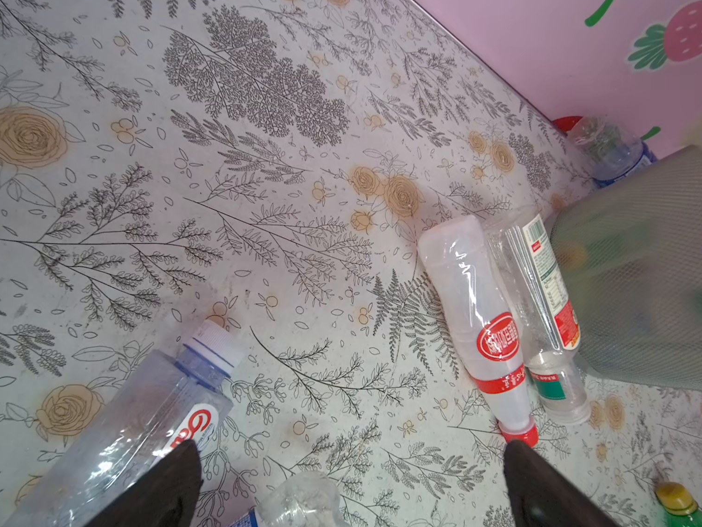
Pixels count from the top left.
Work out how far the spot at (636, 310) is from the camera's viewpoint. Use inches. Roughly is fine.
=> 11 in
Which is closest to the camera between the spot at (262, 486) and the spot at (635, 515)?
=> the spot at (262, 486)
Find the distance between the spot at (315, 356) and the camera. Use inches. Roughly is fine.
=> 10 in
